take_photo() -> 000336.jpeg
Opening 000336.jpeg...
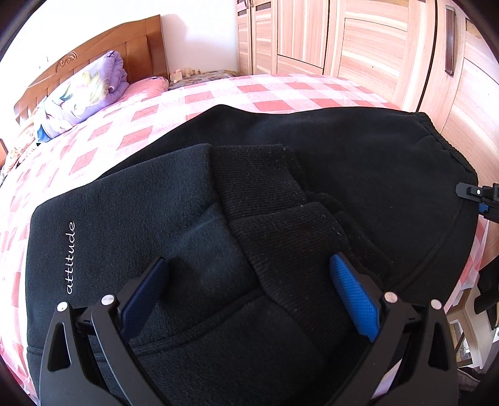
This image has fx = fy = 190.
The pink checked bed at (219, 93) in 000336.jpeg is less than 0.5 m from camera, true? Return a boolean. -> true
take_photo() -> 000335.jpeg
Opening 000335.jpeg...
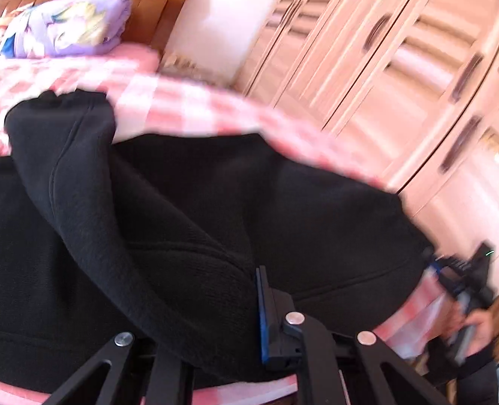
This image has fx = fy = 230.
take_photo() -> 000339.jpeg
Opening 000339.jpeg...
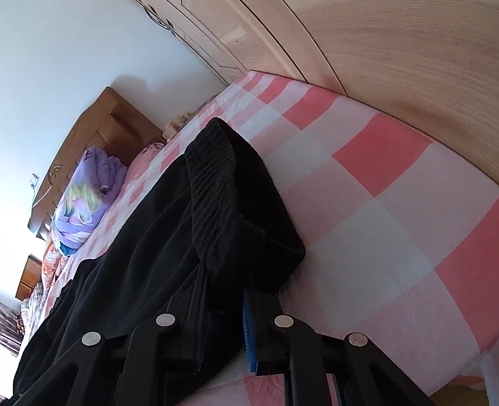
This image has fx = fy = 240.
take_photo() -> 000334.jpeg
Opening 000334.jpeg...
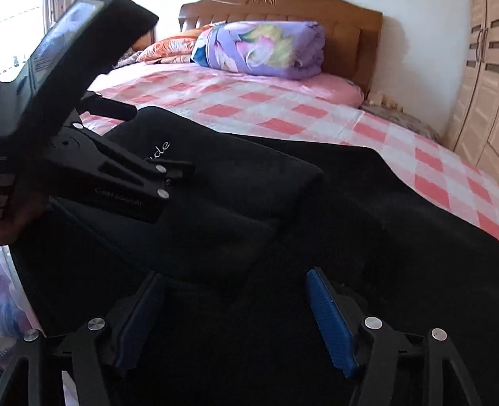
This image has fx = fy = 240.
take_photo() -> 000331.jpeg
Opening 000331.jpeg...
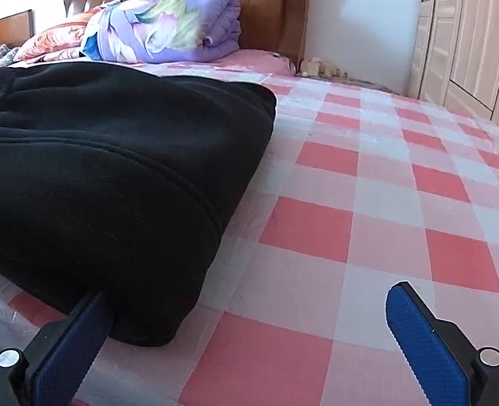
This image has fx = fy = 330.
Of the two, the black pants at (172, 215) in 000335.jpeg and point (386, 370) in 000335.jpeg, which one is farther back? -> the black pants at (172, 215) in 000335.jpeg
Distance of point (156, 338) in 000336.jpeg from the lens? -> 0.065 m
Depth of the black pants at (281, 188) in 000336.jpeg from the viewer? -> 0.121 m
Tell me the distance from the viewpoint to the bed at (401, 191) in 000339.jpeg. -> 0.113 m
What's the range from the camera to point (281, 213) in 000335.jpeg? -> 0.239 m
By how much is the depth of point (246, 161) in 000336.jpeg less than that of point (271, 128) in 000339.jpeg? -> 0.118 m
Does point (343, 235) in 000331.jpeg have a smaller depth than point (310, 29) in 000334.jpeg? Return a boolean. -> true
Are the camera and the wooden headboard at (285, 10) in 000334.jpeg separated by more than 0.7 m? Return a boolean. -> true
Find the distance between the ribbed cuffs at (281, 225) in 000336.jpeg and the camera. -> 0.101 m
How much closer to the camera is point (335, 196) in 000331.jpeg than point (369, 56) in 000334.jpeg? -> 0.996 m
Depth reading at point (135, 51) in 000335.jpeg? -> 1.002 m
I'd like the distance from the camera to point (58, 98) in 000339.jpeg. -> 1.341 m
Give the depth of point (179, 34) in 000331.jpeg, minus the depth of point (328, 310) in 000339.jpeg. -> 1.073 m
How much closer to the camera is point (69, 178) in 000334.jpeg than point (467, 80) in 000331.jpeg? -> 0.640 m
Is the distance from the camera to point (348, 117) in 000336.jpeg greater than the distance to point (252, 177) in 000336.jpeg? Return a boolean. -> true
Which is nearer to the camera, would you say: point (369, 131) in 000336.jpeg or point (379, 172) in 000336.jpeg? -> point (379, 172) in 000336.jpeg
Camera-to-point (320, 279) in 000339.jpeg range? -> 0.119 m
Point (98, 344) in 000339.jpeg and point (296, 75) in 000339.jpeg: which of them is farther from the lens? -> point (296, 75) in 000339.jpeg
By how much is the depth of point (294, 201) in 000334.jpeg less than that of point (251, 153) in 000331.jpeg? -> 0.083 m
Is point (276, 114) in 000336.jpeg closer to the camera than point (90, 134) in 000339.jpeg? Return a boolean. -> true
